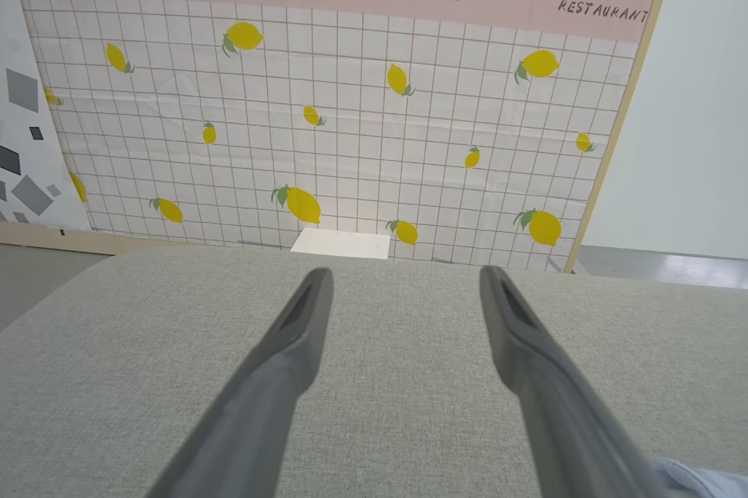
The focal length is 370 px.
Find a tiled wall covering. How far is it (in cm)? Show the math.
Position in the image: (377, 162)
Edge pixels: (53, 110), (602, 153)
Apparent span = √((602 − 53)² + (153 − 110)²) = 551 px
True span ≈ 126.2 cm
Distance from the camera = focal length × true span / apparent span = 370 × 126.2 / 551 = 84.7 cm
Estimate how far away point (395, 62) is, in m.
0.747
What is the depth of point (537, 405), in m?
0.070
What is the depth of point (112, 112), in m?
0.826
